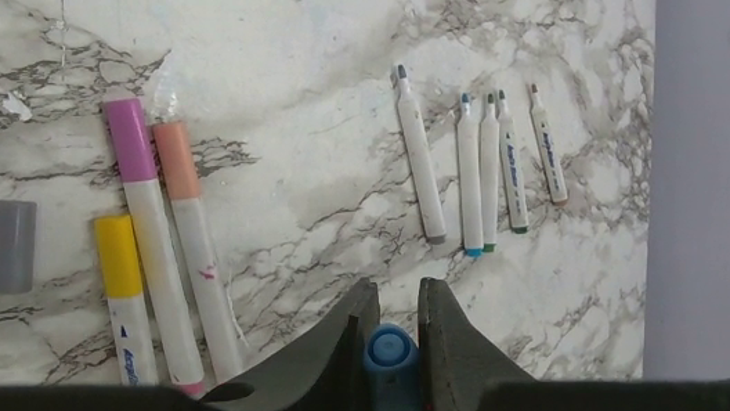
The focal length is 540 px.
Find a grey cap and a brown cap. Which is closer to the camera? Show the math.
Grey cap: pixel (13, 219), depth ≈ 17.5 cm
Brown cap: pixel (173, 143), depth ≈ 21.1 cm
Depths: 17.5 < 21.1
Answer: grey cap
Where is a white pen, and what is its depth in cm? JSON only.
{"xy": [538, 115], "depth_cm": 43.6}
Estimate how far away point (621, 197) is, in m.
0.603
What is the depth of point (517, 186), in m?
0.413
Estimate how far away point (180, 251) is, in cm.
22.8
